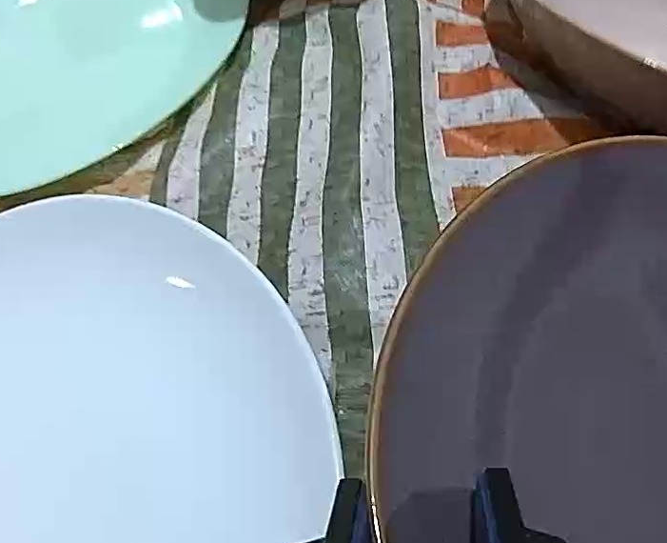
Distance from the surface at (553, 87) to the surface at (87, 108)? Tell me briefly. Somewhere around 189 mm.
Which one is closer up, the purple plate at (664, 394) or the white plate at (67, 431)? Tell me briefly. The closer one is the purple plate.
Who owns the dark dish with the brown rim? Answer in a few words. Can't tell from the photo
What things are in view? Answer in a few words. Several dishes, striped cloth, gripper fingers
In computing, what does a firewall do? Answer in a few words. Filters network traffic
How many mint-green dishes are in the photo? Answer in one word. One
